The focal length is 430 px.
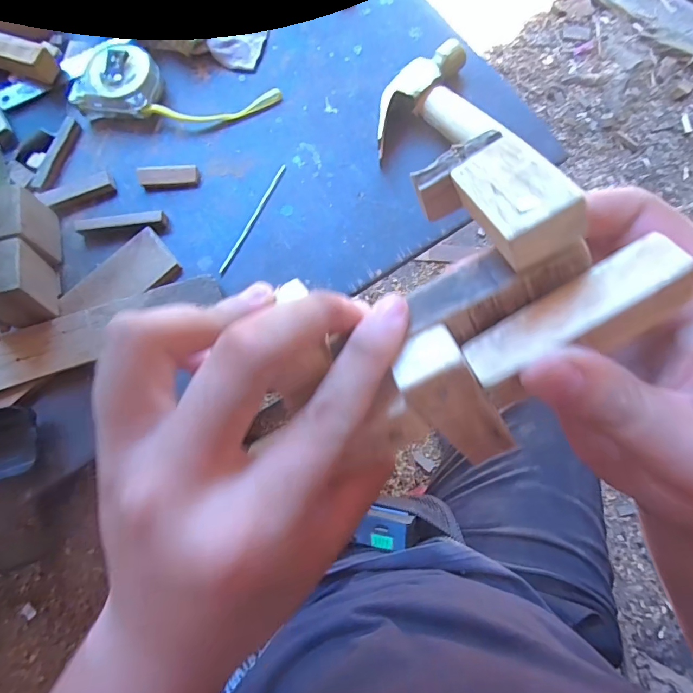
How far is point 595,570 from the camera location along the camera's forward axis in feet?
1.460

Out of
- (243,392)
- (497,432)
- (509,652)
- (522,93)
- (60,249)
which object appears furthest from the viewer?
(522,93)

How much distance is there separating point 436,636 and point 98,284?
373 mm

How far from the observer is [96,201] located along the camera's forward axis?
38.9 centimetres

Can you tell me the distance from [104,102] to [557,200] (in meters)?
0.430

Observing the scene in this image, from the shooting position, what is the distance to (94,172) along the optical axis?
39.4 centimetres

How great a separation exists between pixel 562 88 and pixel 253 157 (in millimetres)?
1277

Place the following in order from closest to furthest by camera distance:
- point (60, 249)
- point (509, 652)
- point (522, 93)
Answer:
1. point (509, 652)
2. point (60, 249)
3. point (522, 93)

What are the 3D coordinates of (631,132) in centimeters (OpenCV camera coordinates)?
(81.5, -61.2, 122.5)

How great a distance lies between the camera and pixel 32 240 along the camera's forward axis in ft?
1.127

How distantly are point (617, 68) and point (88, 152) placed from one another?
146.6cm

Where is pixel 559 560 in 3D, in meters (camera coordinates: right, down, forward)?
(0.220, 0.221, 0.442)

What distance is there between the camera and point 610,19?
50.90 inches

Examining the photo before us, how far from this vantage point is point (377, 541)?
446 millimetres

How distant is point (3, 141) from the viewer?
1.316 feet

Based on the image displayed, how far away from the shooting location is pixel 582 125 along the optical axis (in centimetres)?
123.7

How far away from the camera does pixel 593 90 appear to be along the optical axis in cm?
124.6

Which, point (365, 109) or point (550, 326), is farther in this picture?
point (365, 109)

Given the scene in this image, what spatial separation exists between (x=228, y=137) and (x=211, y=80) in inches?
2.85

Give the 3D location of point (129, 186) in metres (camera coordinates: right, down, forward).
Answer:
(-0.198, -0.146, 0.392)

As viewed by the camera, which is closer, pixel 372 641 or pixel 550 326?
pixel 550 326

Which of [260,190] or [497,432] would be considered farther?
[260,190]

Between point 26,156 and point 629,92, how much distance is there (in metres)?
1.517
